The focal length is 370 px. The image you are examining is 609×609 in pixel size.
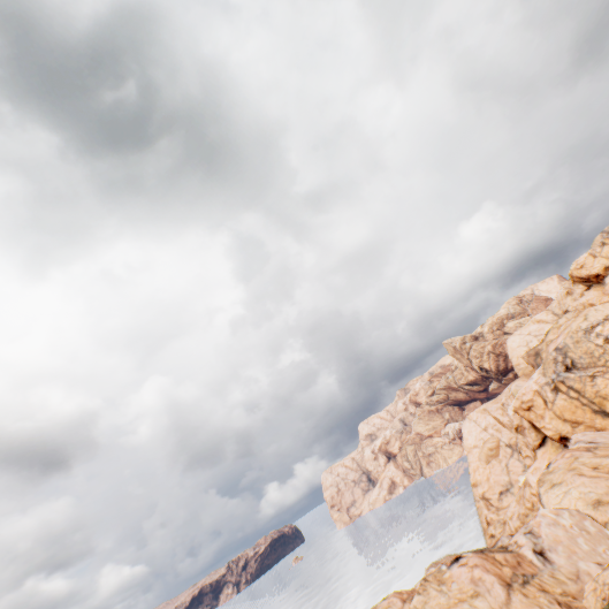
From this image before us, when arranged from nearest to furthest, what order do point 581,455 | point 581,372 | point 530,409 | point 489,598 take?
point 489,598
point 581,455
point 581,372
point 530,409

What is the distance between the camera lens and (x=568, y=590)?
69.9 ft

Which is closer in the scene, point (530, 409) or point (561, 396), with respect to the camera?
point (561, 396)

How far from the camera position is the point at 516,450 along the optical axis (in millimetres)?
70346

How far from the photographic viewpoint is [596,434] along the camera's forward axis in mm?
38386

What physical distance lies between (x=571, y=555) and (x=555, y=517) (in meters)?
3.15

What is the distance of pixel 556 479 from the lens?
31616 millimetres

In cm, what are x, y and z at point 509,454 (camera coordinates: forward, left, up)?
(7170, -3976, -2920)

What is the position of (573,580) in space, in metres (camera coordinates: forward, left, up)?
(21.77, -15.90, -16.36)

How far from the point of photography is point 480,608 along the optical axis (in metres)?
20.8

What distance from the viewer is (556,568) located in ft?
74.5

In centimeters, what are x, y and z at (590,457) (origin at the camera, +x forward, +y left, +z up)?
(3192, -2459, -1326)

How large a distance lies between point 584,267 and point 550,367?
27310 millimetres

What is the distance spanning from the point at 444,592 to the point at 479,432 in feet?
208

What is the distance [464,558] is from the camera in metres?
24.6

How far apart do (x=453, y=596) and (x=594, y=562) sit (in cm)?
915

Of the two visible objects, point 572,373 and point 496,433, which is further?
point 496,433

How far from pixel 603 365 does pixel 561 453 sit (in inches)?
772

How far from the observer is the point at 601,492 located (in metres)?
27.9

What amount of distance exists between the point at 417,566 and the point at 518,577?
70091 millimetres

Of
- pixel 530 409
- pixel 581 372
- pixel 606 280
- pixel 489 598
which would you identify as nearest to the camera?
pixel 489 598

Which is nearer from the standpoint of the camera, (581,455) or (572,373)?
(581,455)

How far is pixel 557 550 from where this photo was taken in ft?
78.2
